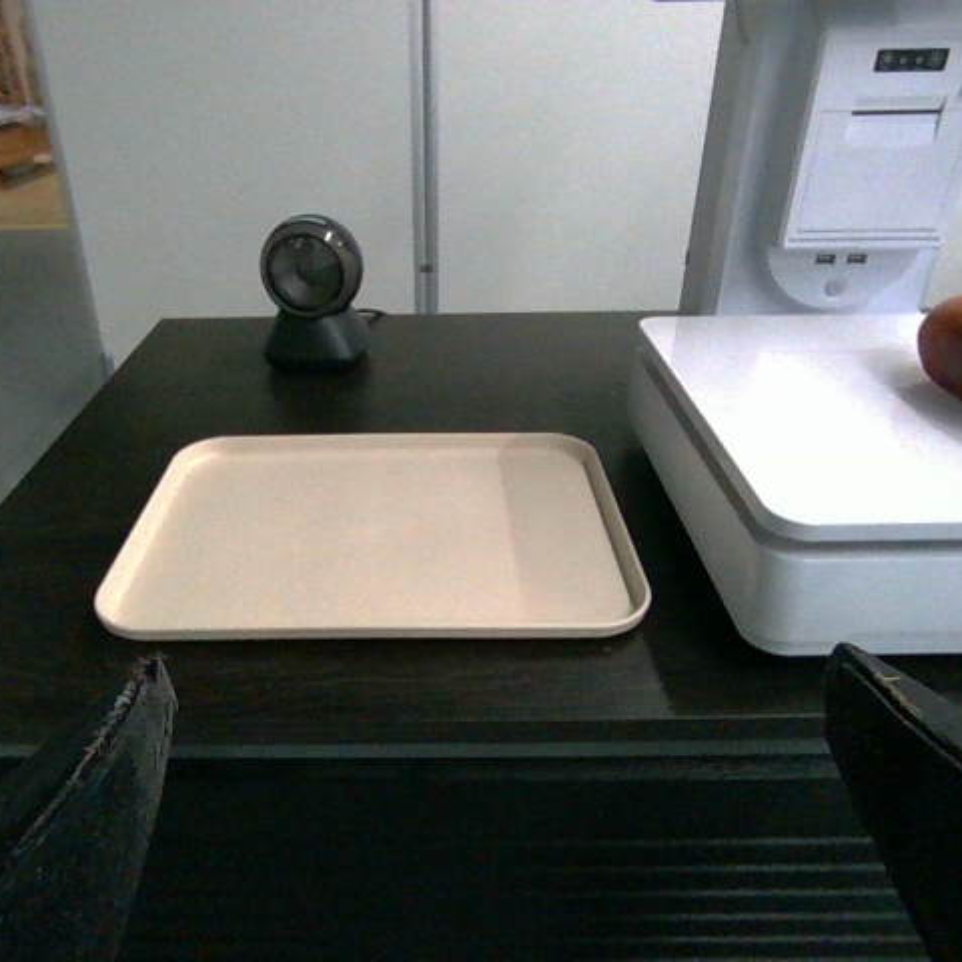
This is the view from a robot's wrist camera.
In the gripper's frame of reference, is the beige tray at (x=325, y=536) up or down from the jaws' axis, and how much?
Move 20.9 cm down.
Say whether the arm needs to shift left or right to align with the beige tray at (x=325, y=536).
That's left.
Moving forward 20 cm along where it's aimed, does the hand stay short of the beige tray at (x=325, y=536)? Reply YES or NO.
YES
